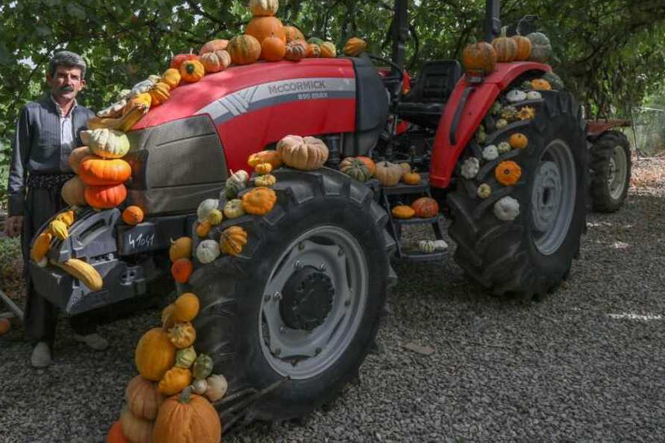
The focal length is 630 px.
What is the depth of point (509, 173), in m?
3.623
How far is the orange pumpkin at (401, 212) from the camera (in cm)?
355.5
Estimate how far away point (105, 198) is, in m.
2.631
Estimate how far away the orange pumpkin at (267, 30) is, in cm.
328.1
